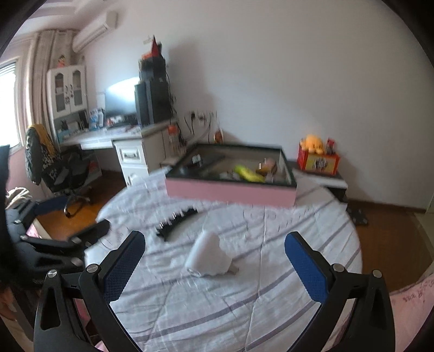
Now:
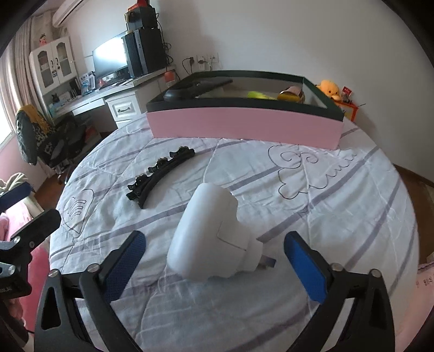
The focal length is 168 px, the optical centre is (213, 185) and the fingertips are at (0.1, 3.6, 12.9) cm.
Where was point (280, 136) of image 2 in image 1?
[253, 200]
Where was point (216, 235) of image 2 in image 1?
[209, 256]
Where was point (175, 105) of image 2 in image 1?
[184, 177]
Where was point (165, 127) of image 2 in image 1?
[177, 191]
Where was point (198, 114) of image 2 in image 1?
[199, 185]
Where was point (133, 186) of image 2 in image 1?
[160, 229]
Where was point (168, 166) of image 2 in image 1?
[181, 219]
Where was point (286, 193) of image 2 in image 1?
[250, 236]
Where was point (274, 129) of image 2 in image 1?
[248, 197]
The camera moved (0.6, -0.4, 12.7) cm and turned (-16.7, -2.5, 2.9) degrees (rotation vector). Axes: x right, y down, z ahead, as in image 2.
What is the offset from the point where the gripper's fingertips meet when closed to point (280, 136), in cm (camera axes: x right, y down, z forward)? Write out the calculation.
In image 1: (253, 200)
Lens distortion: too large to triangulate
Estimated depth ≈ 20.1 cm
Right of the camera ≈ 8.8 cm
Down from the camera ≈ -6.4 cm
Offset = (right, down, depth) - fingertips = (8.8, -6.4, 20.1) - (0.1, 3.6, 12.9) = (8.7, -10.0, 7.2) cm
Between the fingers? no
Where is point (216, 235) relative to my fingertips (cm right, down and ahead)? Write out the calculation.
In image 1: (209, 256)
Lens distortion: too large to triangulate
Estimated depth ≈ 8.7 cm
Right of the camera = (x - centre x) · depth / focal length = (216 - 213) · 8.7 / 168 = 0.2 cm
Down from the camera = (y - centre y) · depth / focal length = (235 - 185) · 8.7 / 168 = 2.6 cm
Offset = (right, down, depth) - fingertips = (0.2, 2.6, 8.7) - (0.1, 3.6, 12.9) = (0.1, -1.0, -4.2) cm
Between the fingers? no
